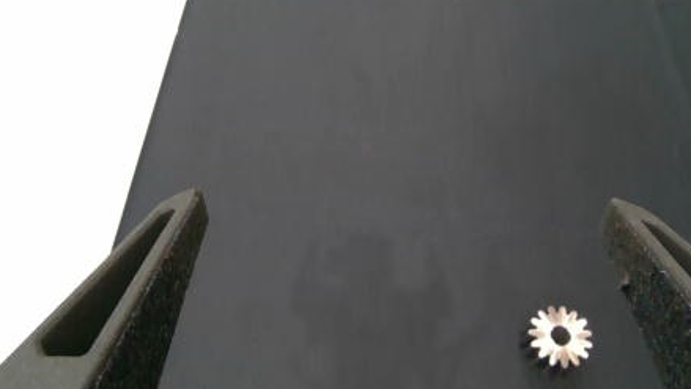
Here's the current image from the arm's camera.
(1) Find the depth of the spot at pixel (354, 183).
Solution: 20.1 inches.
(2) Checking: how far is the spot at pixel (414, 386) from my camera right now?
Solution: 16.0 inches.
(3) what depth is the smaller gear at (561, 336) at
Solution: 16.5 inches.
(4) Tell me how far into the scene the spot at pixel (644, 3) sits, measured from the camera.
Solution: 24.8 inches.
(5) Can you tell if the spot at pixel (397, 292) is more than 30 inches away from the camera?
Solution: No.
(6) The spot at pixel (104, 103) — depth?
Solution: 22.4 inches.
